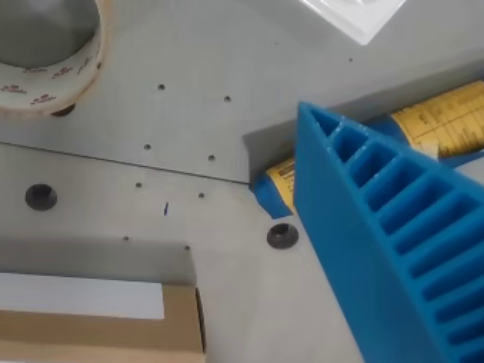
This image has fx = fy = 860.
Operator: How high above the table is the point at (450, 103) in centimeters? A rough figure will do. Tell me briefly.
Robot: The point at (450, 103) is 2 centimetres above the table.
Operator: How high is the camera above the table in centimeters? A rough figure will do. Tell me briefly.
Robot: The lens's height over the table is 42 centimetres.
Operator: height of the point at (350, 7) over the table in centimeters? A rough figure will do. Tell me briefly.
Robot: Measured up from the table, the point at (350, 7) is at 5 centimetres.
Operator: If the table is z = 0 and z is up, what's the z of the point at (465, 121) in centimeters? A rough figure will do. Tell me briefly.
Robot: The point at (465, 121) is 3 centimetres above the table.
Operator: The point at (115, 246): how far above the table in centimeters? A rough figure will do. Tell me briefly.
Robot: The point at (115, 246) is 0 centimetres above the table.
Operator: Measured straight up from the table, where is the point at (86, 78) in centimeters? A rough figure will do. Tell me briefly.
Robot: The point at (86, 78) is 5 centimetres above the table.
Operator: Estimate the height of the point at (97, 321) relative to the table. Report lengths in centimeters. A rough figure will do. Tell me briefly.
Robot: Measured up from the table, the point at (97, 321) is at 4 centimetres.
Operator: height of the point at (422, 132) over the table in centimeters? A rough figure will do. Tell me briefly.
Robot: Measured up from the table, the point at (422, 132) is at 3 centimetres.
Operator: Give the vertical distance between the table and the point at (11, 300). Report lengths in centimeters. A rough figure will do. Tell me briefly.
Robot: Measured up from the table, the point at (11, 300) is at 3 centimetres.
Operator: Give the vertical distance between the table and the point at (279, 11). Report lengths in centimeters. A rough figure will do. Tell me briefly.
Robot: Relative to the table, the height of the point at (279, 11) is 0 centimetres.
